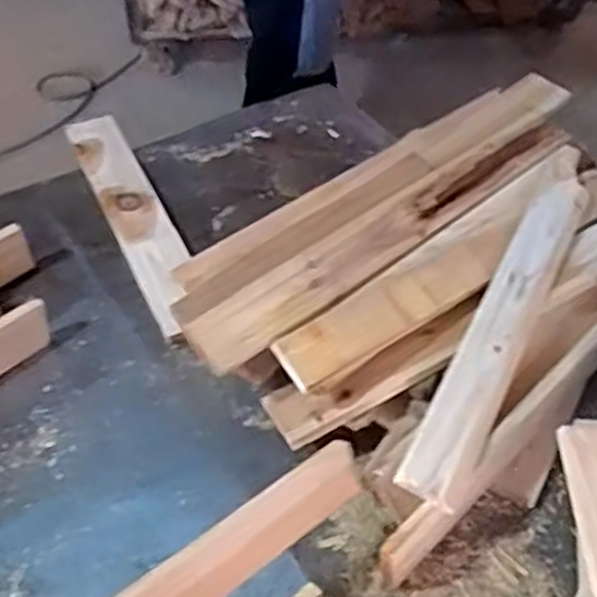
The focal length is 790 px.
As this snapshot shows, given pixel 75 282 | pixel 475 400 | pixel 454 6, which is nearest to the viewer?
pixel 475 400

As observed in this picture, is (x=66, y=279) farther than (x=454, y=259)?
Yes

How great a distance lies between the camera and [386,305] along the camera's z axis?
0.797 meters

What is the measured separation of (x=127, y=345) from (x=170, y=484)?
0.189m

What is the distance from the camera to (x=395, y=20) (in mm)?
2252

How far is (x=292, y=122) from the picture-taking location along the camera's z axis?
3.998ft

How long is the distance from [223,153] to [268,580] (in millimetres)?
636

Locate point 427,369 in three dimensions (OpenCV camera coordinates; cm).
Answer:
(13.0, 7.2, 78.8)

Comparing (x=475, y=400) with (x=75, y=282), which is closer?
(x=475, y=400)

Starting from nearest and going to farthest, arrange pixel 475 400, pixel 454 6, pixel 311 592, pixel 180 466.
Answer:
pixel 311 592 < pixel 475 400 < pixel 180 466 < pixel 454 6

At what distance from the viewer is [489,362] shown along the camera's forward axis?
29.73 inches

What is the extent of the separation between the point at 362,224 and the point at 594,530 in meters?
0.398

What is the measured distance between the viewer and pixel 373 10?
86.41 inches

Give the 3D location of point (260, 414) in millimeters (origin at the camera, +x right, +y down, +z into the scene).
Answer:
(-39, 123, 842)

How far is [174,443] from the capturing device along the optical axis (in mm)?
839

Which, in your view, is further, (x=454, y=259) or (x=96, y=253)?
(x=96, y=253)

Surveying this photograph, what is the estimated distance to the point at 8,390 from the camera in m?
0.899

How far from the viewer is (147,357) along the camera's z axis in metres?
0.909

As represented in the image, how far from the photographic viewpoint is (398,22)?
2.262 meters

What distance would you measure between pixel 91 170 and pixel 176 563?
26.90 inches

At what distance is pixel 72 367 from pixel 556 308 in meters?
0.537

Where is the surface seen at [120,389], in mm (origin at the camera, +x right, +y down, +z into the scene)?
(-191, 99, 886)

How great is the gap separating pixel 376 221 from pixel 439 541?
0.340m
